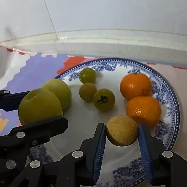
Determine the distance from the spot at (137,83) to the small yellow-brown fruit at (122,130). In m, please. 0.080 metres
How far into the scene is the small yellow-brown fruit at (122,130), counting from the camera? In m, please. 0.108 metres
Which is nearer to us in this shot, the spot at (150,98) or the spot at (97,174)? the spot at (97,174)
Please compute the straight-line distance between the spot at (97,174) and the spot at (8,34). In m, please. 0.532 metres
depth of the spot at (12,127)
In m, please. 0.229 metres
Along the viewing direction, how far away is the spot at (137,83)? In m, please. 0.170 metres
